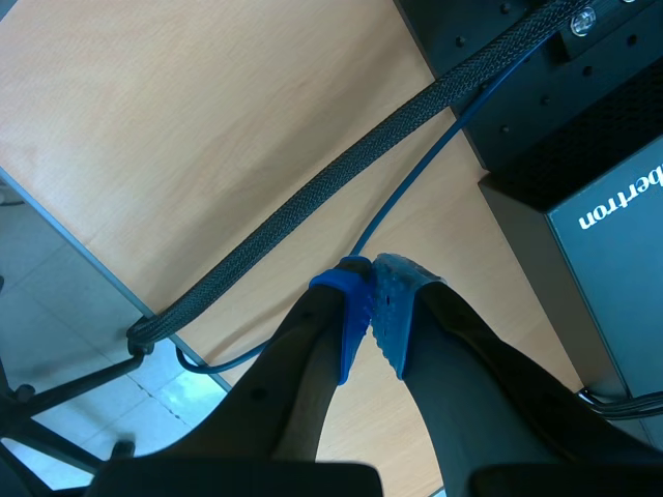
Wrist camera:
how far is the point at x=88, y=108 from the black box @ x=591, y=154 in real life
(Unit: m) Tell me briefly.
Going straight from the black box @ x=591, y=154 to the point at x=88, y=108 covers 0.275m.
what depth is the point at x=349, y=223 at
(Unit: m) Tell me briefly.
Along the camera's viewing axis, the point at x=349, y=223 is 0.267m out.
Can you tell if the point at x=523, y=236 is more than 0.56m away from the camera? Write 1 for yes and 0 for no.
0
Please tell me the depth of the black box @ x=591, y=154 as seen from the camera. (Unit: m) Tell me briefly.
The black box @ x=591, y=154 sits 0.214m from the camera.
